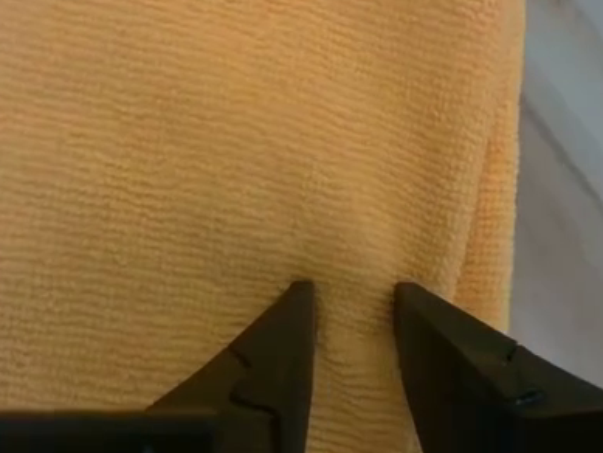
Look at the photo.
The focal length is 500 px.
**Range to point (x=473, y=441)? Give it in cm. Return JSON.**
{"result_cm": 6.9}

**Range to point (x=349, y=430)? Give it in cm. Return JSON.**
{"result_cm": 10.4}

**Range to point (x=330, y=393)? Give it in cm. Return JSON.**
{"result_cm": 10.4}

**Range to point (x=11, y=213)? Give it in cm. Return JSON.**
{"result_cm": 9.8}

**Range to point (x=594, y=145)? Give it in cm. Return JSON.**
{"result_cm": 11.1}

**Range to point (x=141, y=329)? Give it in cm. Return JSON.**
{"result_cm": 10.0}

